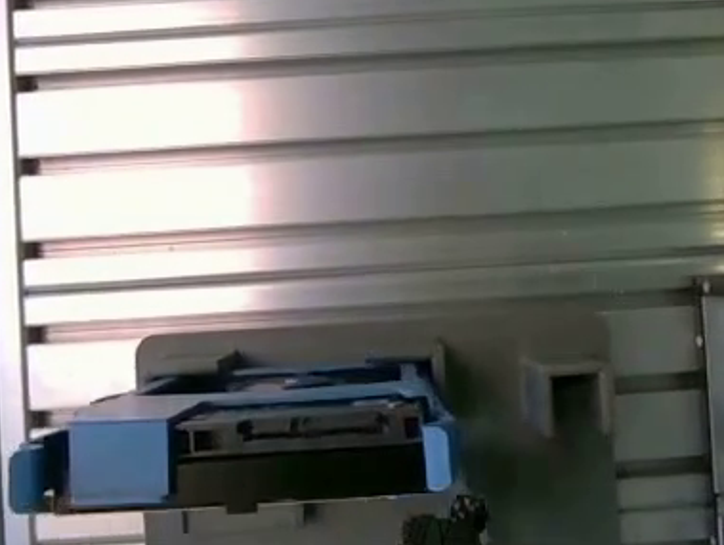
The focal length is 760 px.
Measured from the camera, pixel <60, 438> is 20 centimeters away.
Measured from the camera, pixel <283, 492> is 20 centimeters away.
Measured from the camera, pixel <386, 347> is 35 centimeters away.
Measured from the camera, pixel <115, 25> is 36 centimeters away.
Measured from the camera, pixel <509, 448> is 35 centimeters away.
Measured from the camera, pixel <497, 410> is 35 centimeters away.
